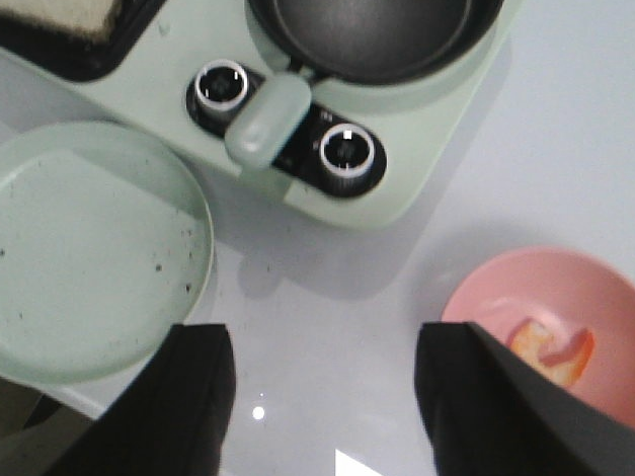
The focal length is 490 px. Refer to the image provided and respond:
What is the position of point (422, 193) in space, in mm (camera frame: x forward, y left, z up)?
(364, -78, 33)

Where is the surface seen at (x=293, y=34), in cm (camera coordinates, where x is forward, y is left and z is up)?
(31.5, 1.5, 13.0)

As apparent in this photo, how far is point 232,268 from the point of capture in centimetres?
35.2

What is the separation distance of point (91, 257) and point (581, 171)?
0.359 metres

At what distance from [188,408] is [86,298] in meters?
0.296

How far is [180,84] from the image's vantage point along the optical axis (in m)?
0.314

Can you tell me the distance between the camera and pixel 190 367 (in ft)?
0.305

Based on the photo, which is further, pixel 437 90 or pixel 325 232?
pixel 325 232

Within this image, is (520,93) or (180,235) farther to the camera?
(520,93)

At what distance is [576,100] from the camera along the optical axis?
1.244 feet

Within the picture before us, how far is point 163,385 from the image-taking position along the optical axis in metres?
0.088

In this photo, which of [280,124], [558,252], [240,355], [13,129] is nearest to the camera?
[280,124]

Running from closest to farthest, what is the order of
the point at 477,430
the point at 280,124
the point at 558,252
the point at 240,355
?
the point at 477,430
the point at 280,124
the point at 558,252
the point at 240,355

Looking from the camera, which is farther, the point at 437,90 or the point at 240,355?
the point at 240,355

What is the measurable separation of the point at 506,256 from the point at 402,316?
3.36 inches

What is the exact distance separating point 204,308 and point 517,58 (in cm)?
30.3

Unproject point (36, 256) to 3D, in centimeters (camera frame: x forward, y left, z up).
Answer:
(34.9, 19.5, -1.3)

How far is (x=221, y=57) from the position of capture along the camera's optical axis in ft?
1.044

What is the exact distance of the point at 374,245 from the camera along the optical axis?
1.172 ft

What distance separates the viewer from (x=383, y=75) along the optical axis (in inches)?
11.94

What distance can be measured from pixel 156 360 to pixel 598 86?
403 millimetres

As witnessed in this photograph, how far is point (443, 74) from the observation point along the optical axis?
1.036 feet

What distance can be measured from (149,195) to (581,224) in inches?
12.30
